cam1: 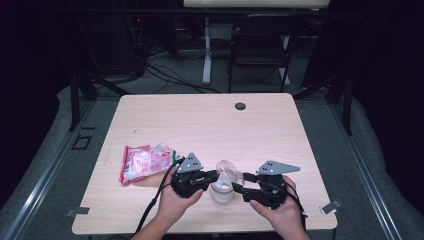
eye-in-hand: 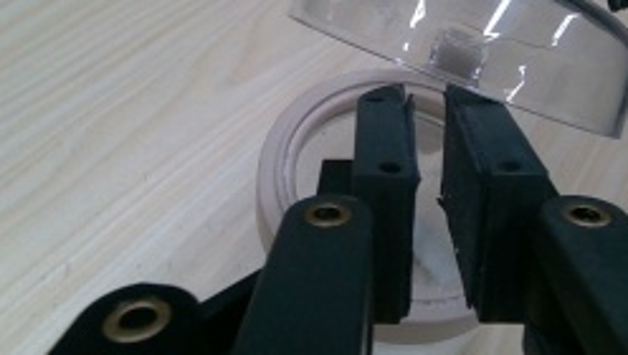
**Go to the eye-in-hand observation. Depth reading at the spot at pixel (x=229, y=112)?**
274 millimetres

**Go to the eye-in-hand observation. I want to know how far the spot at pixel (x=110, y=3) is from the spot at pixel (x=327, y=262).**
288 millimetres

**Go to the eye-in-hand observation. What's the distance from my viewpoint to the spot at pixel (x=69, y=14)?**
303 millimetres

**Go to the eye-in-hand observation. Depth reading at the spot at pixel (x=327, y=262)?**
65 millimetres

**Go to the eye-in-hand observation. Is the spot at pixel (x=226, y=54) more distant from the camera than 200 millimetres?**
yes

